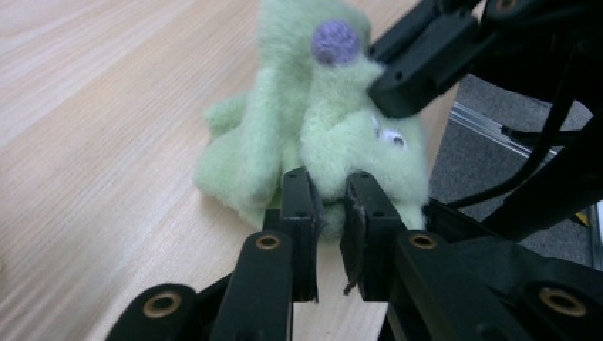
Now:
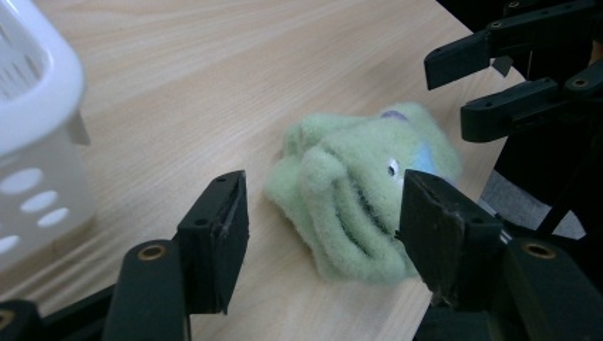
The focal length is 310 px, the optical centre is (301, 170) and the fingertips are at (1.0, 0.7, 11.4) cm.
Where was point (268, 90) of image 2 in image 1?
[181, 76]
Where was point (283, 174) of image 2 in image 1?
[209, 161]
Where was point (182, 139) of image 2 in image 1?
[91, 160]
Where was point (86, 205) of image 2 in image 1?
out of view
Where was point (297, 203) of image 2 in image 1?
[230, 188]
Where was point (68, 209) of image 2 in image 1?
out of view
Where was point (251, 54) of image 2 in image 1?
[154, 43]
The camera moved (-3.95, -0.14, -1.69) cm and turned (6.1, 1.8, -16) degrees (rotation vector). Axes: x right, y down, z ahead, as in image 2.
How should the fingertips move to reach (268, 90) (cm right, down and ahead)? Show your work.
Same point in image 1: (181, 76)
Lens distortion: small
Corrected for the turn = (181, 76) rotated by (-6.1, -1.8, 16) degrees = (199, 80)
Shift in x = 199 − 268 = -69 px
Pixels from centre = 199 − 301 = -102 px
Depth = (focal length × move right − pixels from centre × move ahead) ÷ shift = (310 × (-3.95) − (-102) × (-1.69)) ÷ (-69) = (-1224.5 − 172.38) ÷ (-69) = -1396.88 ÷ (-69) = 20.2 cm
Right of the camera = (x − centre x) × depth ÷ focal length = (268 − 301) × 20.2 ÷ 310 = -2.2 cm
Down from the camera = (y − centre y) × depth ÷ focal length = (90 − 170) × 20.2 ÷ 310 = -5.2 cm
Offset = (right, down, depth) − fingertips = (-2.2, -5.2, 20.2) − (1.0, 0.7, 11.4) = (-3.2, -5.9, 8.8) cm
Would closing now pinch that exact spot? no
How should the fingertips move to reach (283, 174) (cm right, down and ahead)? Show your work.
Same point in image 1: (209, 161)
Lens distortion: small
Corrected for the turn = (209, 161) rotated by (-6.1, -1.8, 16) degrees = (200, 167)
Shift in x = 200 − 283 = -83 px
Pixels from centre = 200 − 301 = -101 px
Depth = (focal length × move right − pixels from centre × move ahead) ÷ shift = (310 × (-3.95) − (-101) × (-1.69)) ÷ (-83) = (-1224.5 − 170.69) ÷ (-83) = -1395.19 ÷ (-83) = 16.8 cm
Right of the camera = (x − centre x) × depth ÷ focal length = (283 − 301) × 16.8 ÷ 310 = -1.0 cm
Down from the camera = (y − centre y) × depth ÷ focal length = (174 − 170) × 16.8 ÷ 310 = 0.2 cm
Offset = (right, down, depth) − fingertips = (-1.0, 0.2, 16.8) − (1.0, 0.7, 11.4) = (-2.0, -0.5, 5.4) cm
Would closing now pinch that exact spot? no
